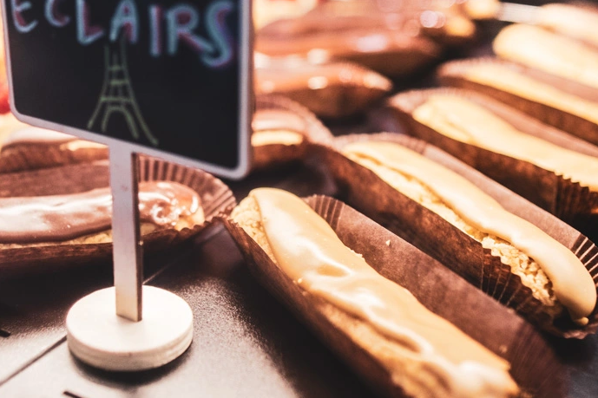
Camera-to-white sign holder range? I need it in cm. 30.7 centimeters
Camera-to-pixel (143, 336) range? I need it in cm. 30.2 centimeters
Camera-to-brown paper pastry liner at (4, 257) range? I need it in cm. 33.1 centimeters
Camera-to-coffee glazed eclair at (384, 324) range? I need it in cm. 28.1 centimeters
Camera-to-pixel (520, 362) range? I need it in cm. 27.1 centimeters
